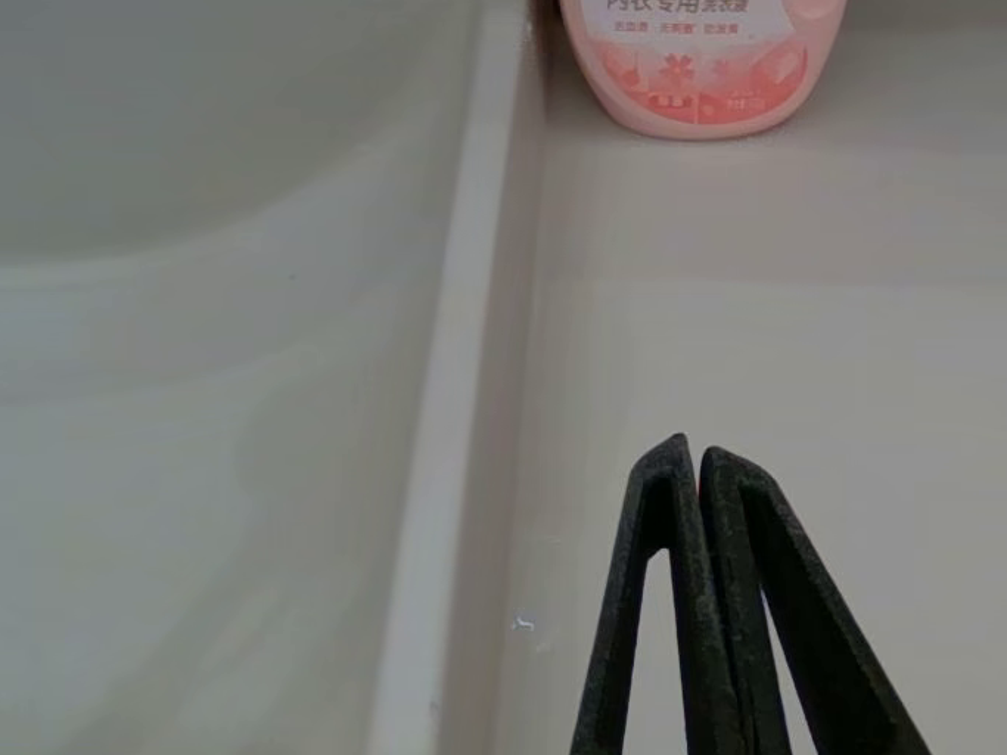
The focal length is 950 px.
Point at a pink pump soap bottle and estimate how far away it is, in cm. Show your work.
Location: (699, 50)
Edge pixels: (578, 61), (824, 61)
Size in the image = 824 - 578 = 246 px
Real size ≈ 9.5 cm
Distance = focal length × real size / size in the image = 950 × 9.5 / 246 = 36.7 cm
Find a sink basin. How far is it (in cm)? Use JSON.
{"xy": [96, 628], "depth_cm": 33.2}
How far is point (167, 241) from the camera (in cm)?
41.9
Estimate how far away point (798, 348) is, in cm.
33.3
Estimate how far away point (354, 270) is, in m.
0.374
